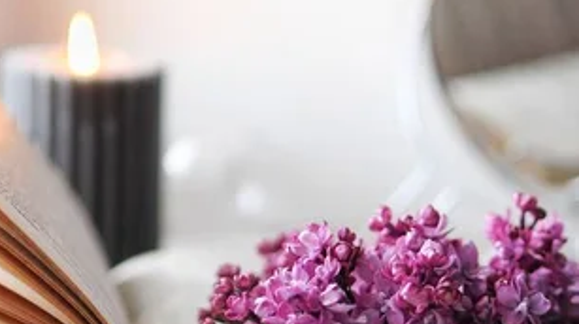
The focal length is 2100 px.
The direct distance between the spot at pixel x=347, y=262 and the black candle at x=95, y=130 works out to 318 mm.
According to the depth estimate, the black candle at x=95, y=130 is 880 mm from the camera.
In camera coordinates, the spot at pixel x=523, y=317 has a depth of 585 mm.
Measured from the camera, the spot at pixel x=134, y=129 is 888 mm away.
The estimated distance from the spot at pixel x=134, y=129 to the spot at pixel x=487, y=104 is 158 mm.
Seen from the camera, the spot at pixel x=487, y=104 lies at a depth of 922 mm.
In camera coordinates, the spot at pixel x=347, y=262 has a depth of 575 mm.
